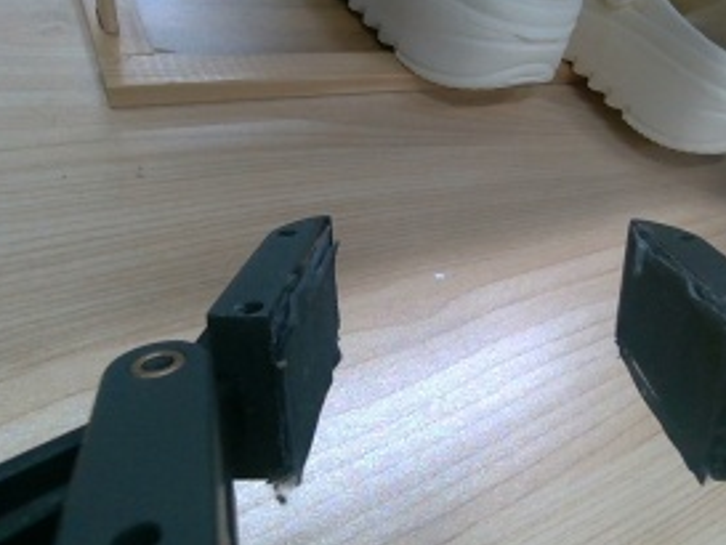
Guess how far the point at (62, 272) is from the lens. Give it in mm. Around 184 millimetres.
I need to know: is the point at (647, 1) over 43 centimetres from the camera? no
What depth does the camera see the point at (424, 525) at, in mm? That's 155 millimetres.
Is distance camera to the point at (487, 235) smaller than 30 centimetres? yes
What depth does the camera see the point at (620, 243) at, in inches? Close to 9.7 inches.
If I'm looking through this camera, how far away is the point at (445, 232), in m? The camera is 0.227 metres from the point at (445, 232).
